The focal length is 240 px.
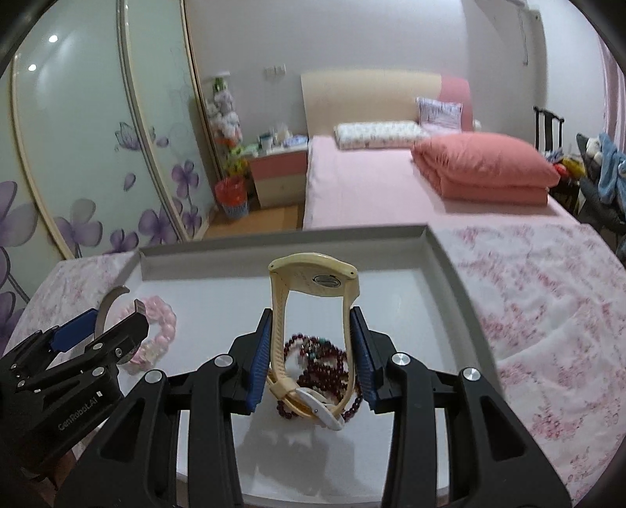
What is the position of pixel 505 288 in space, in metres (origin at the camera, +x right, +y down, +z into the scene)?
(0.178, 0.032, 0.169)

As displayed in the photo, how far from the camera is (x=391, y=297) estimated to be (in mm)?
186

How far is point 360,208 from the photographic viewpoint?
90.8 centimetres

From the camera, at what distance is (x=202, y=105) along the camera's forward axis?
1.609 metres

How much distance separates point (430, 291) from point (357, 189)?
2.982ft

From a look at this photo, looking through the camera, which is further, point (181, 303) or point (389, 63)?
point (389, 63)

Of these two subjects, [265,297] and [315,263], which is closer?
[315,263]

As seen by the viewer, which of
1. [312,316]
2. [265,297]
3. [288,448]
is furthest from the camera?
[265,297]

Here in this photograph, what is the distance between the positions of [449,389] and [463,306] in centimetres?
9.9

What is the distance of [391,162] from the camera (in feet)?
4.086

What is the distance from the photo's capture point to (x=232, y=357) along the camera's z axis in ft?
0.249

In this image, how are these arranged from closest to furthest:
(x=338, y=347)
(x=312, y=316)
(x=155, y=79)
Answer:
(x=338, y=347)
(x=312, y=316)
(x=155, y=79)

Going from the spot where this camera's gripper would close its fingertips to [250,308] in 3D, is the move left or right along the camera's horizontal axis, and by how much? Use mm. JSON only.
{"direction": "left", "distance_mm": 54}

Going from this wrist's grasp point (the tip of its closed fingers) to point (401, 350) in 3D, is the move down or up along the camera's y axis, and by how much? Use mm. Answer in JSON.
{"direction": "down", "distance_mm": 30}

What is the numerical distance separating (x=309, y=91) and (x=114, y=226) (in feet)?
5.368

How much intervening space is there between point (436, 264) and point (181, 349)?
0.225 metres

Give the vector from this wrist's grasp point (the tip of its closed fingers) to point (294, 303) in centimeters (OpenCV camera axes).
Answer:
(-1.6, 0.4, 6.7)

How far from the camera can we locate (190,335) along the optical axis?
17.8cm

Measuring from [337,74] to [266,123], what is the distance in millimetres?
718

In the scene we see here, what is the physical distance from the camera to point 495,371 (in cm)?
9.3

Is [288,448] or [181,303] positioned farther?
[181,303]

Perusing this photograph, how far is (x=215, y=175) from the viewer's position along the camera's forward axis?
6.559 feet

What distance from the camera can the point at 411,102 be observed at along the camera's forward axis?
155.6 centimetres

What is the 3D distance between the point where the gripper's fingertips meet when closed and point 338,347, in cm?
4.5

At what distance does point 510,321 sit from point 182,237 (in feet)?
5.633

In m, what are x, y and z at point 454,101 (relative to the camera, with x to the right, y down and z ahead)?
(1.202, -1.295, 1.480)

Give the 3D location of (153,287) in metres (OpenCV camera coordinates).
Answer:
(-0.182, 0.038, 0.231)
